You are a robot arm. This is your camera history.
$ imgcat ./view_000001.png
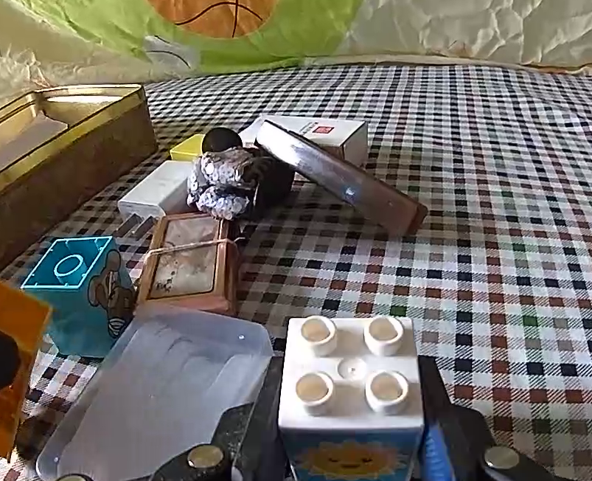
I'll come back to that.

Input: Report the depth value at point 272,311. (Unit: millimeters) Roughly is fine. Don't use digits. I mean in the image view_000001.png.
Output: One hundred eighty-six millimetres
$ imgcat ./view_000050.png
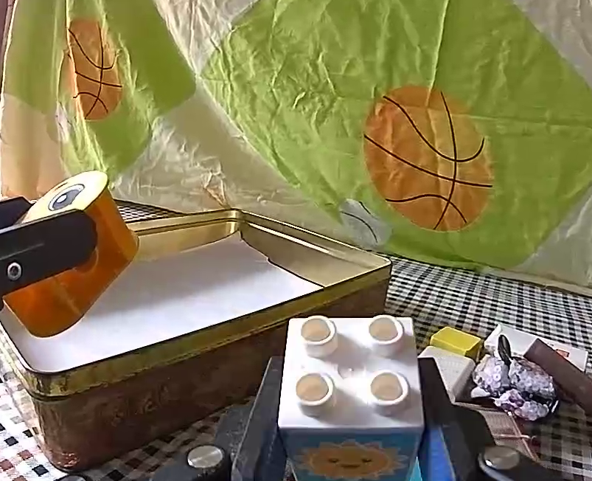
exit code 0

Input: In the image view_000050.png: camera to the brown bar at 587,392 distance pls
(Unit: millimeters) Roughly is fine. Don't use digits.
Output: Two hundred eighteen millimetres
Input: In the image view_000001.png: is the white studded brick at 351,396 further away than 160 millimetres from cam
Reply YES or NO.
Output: NO
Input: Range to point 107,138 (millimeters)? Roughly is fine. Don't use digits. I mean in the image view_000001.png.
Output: Two hundred ninety-seven millimetres
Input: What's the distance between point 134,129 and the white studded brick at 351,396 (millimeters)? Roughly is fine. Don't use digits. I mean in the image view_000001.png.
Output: Two hundred eighty-six millimetres
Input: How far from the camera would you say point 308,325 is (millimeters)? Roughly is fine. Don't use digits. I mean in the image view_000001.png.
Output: One hundred six millimetres
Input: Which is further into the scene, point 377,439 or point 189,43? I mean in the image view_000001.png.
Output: Point 189,43
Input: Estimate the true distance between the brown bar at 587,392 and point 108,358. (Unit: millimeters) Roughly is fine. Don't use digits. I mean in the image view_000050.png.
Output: Two hundred fifty-nine millimetres
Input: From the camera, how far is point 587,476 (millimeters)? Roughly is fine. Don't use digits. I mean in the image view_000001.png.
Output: One hundred four millimetres
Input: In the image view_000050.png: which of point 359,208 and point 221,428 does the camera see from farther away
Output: Point 359,208
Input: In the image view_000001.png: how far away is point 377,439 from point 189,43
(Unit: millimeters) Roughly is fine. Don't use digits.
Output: Four hundred eighty-one millimetres
